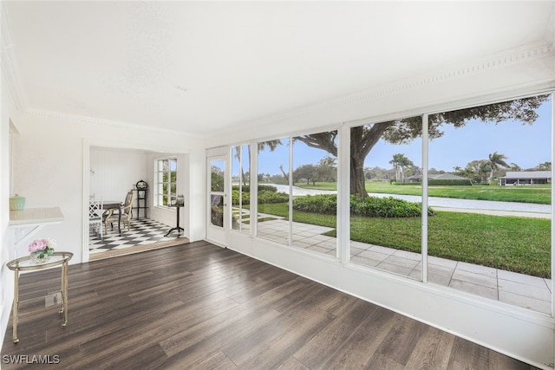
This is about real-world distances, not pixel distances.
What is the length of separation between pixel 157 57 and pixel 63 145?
120 inches

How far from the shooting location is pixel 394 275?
2.70m

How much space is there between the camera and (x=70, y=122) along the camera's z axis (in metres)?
3.92

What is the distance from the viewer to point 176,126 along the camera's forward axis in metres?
4.68

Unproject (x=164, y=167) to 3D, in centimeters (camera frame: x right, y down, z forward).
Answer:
(-359, -55, 755)

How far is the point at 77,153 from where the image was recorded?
399 cm

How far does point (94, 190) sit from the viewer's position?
733 cm

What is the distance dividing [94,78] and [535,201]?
4.34 metres

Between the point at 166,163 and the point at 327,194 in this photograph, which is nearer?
the point at 327,194

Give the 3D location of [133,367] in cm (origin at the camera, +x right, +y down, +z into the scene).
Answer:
(-107, 136, 177)

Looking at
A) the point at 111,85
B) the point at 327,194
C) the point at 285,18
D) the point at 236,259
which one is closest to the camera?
the point at 285,18

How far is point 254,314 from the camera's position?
251cm

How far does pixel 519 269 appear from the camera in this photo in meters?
2.15

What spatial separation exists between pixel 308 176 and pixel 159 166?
19.4 feet

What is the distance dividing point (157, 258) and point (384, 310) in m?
3.74

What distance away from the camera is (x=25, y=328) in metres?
2.22

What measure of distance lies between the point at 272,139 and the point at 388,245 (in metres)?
2.42

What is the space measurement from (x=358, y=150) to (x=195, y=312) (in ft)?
8.93

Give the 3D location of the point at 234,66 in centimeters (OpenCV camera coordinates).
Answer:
(-40, -112, 224)

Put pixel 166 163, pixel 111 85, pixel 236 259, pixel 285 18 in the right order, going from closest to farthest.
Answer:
pixel 285 18 < pixel 111 85 < pixel 236 259 < pixel 166 163

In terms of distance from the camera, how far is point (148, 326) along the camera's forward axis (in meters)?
2.29

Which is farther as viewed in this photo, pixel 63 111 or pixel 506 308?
pixel 63 111

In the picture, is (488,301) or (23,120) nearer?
(488,301)
